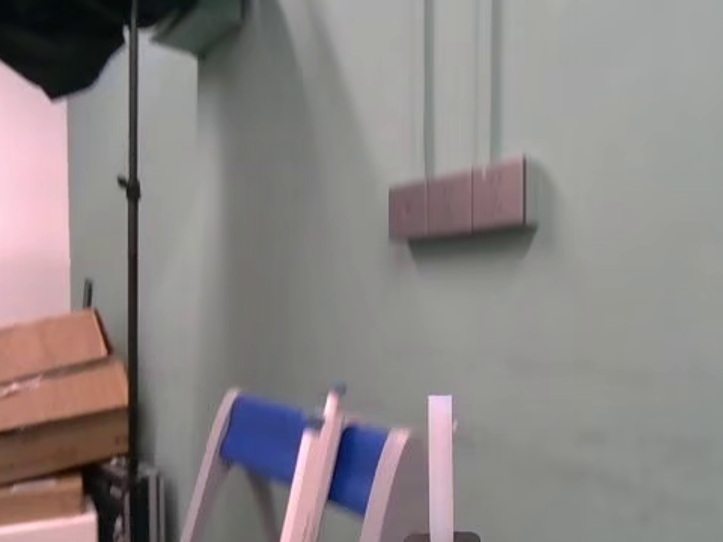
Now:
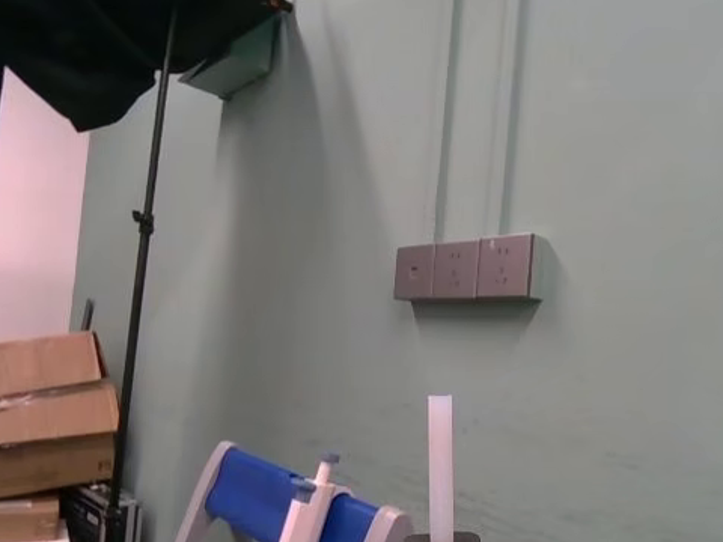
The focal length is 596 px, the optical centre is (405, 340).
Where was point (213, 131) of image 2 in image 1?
[191, 92]
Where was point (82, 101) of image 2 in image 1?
[52, 67]
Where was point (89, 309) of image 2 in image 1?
[88, 289]
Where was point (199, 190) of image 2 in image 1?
[183, 154]
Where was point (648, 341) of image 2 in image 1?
[648, 254]
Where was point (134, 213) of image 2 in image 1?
[120, 179]
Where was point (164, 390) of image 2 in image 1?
[171, 359]
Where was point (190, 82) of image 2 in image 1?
[162, 40]
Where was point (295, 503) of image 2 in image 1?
[307, 437]
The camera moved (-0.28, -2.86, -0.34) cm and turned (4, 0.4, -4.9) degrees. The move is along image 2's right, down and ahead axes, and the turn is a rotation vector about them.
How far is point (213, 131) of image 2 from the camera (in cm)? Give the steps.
Match in image 1: (191, 92)
Lens distortion: small
Corrected for the turn = (191, 92) rotated by (-4, -0.4, 4.9) degrees = (212, 122)
Parallax in y = 122 - 131 = -9 px, too small to triangulate
Depth ~ 157.3 cm
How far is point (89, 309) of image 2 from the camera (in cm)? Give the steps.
Match in image 1: (88, 289)
Lens distortion: small
Corrected for the turn = (88, 289) rotated by (-4, -0.4, 4.9) degrees = (88, 304)
Parallax in y = 304 - 309 = -5 px, too small to triangulate
Depth ~ 219.1 cm
